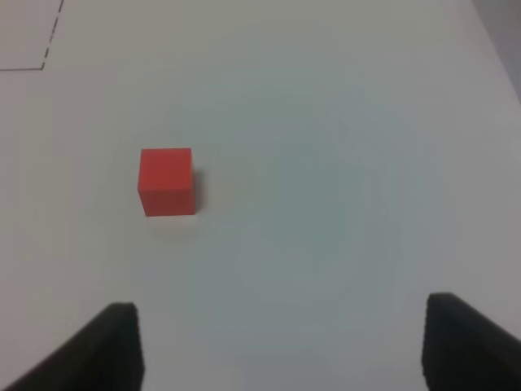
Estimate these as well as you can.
### Moving forward 10 centimetres along where it's aimed, does the hand stay short of the red cube?
yes

### What lateral offset separates the red cube from the gripper's fingertips? Report lengths in cm.
left 7.6

